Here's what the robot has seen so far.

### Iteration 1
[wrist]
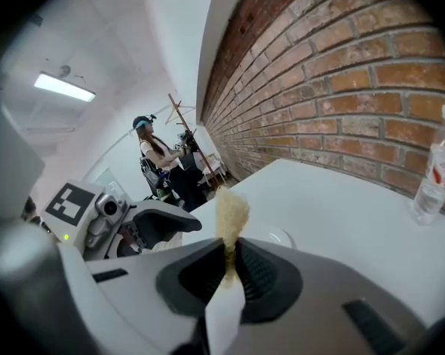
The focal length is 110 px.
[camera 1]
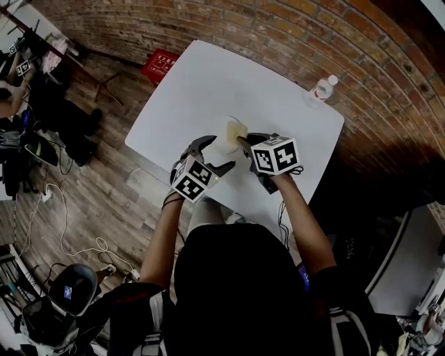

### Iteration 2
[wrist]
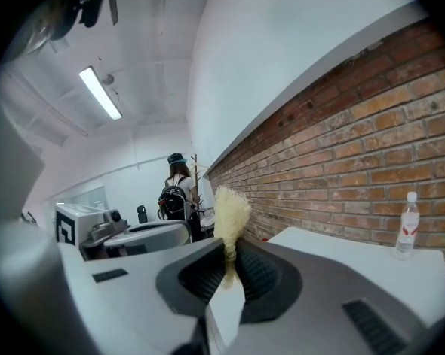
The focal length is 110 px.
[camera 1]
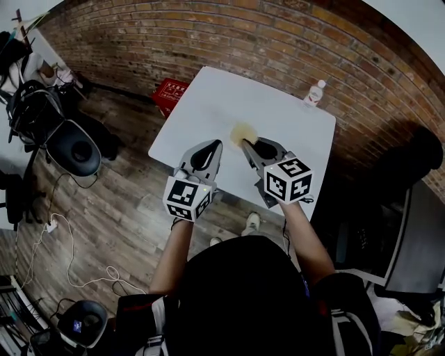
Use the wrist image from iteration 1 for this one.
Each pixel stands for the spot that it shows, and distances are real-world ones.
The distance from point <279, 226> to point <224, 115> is 41.3 inches.
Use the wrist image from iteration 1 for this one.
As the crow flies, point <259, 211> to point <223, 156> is 77.6 inches.
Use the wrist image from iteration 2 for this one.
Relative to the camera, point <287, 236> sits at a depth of 21.6 inches.
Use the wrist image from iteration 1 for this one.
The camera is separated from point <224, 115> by 40.0 inches.
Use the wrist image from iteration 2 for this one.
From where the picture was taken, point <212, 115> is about 43.3 inches away.
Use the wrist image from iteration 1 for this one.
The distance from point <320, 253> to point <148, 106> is 131.0 inches.
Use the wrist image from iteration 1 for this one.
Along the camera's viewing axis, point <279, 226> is 10.2 inches out.
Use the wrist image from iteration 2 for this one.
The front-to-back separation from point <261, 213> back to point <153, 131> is 67.5 inches.
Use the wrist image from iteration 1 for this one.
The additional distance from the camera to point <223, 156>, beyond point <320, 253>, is 82.4 inches.
